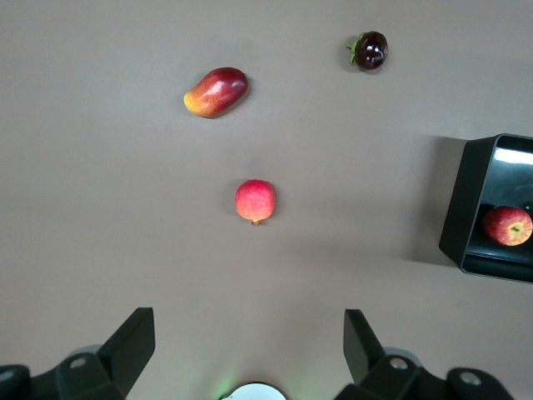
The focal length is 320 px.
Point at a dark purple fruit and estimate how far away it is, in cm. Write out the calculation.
Position in the image: (369, 49)
Edges: (364, 32), (373, 69)
Apparent size = √((373 - 364)² + (69 - 32)²) = 38 px
Real size ≈ 6.2 cm
Distance from the camera = focal length × real size / apparent size = 320 × 6.2 / 38 = 52.2 cm
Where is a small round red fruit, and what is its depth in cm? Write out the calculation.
Position in the image: (254, 195)
Edges: (240, 215), (270, 185)
Apparent size = √((270 - 240)² + (215 - 185)²) = 42 px
Real size ≈ 7.9 cm
Distance from the camera = focal length × real size / apparent size = 320 × 7.9 / 42 = 60.2 cm
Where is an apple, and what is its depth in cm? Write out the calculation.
Position in the image: (508, 225)
Edges: (507, 206), (507, 245)
Apparent size = 245 - 206 = 39 px
Real size ≈ 7.1 cm
Distance from the camera = focal length × real size / apparent size = 320 × 7.1 / 39 = 58.3 cm
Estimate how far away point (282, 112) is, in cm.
62.0
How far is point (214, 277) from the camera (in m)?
0.688
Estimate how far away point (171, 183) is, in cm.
65.6
